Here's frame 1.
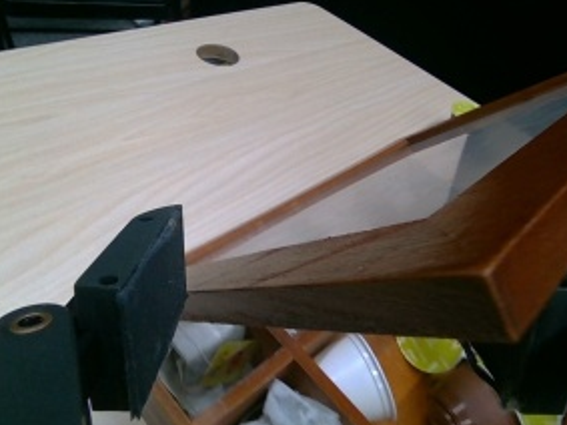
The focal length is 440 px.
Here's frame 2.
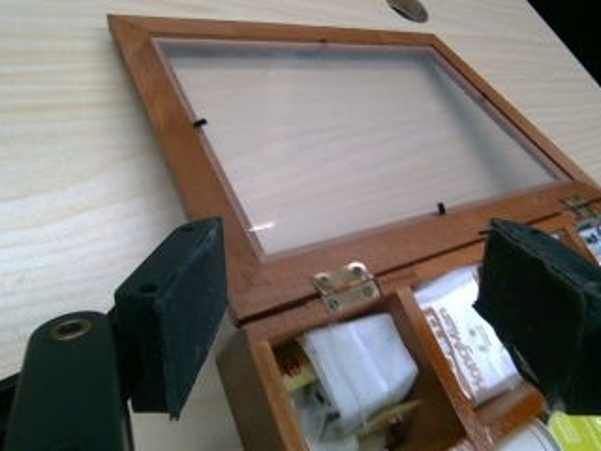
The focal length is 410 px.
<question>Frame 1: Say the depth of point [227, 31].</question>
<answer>54.7 centimetres</answer>
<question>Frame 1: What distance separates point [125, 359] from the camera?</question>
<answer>6.7 centimetres</answer>
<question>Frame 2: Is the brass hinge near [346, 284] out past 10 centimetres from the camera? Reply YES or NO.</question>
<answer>YES</answer>
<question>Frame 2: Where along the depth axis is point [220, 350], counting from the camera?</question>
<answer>17.3 centimetres</answer>
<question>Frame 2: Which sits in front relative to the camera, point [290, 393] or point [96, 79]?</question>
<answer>point [290, 393]</answer>
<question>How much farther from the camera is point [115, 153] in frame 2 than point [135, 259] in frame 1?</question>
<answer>13.1 centimetres</answer>
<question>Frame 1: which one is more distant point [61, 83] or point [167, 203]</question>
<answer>point [61, 83]</answer>
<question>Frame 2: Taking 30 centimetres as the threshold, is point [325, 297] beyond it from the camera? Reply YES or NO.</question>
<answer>NO</answer>
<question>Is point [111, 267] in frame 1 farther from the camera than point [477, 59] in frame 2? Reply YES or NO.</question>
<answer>NO</answer>
